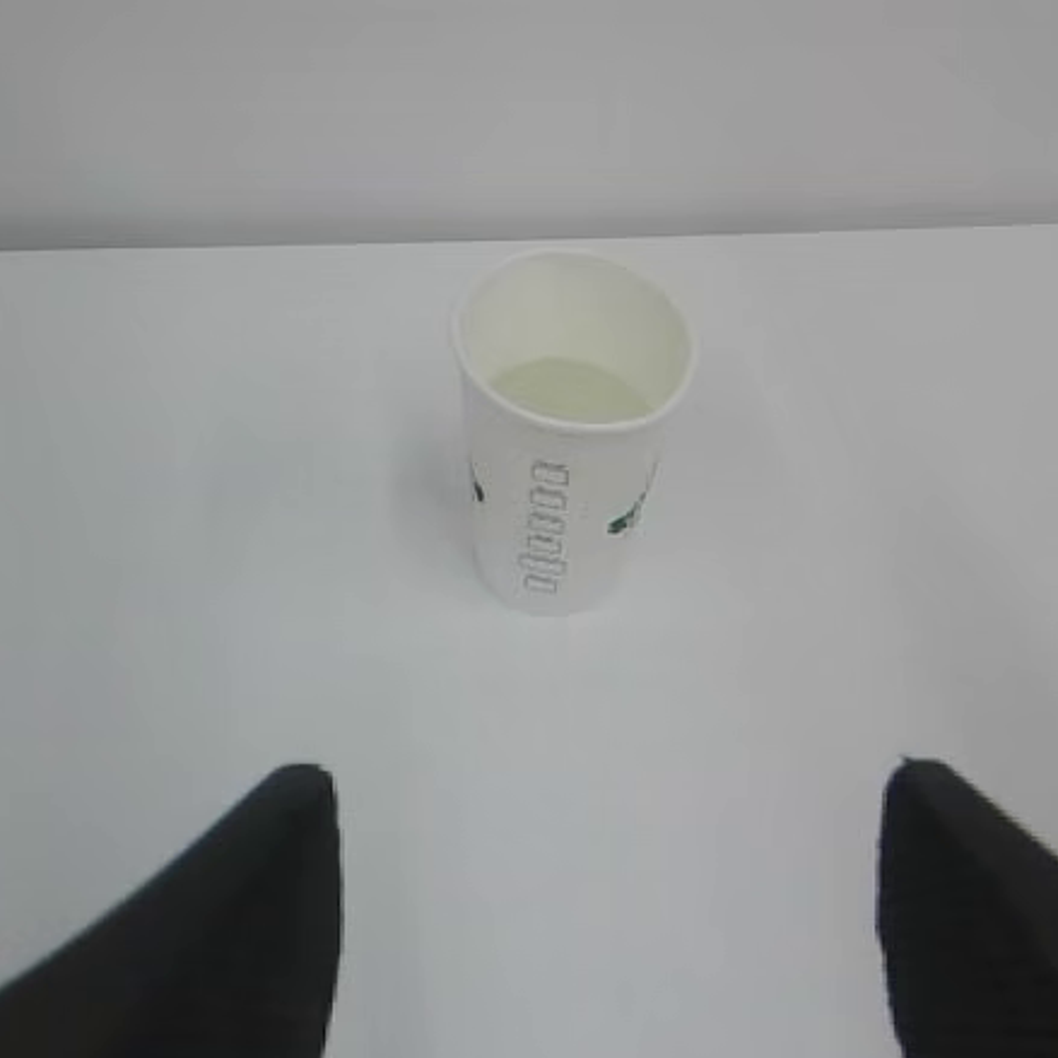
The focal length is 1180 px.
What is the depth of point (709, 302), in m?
0.594
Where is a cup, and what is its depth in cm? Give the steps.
Position in the image: (574, 350)
Opposite edges: (564, 251), (600, 598)
Size in the image = √((600 − 564)² + (598 − 251)²) = 349 px
True size ≈ 12.9 cm
Depth = focal length × true size ÷ size in the image = 1180 × 12.9 ÷ 349 = 43.6 cm
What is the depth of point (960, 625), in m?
0.467
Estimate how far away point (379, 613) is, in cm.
44.8
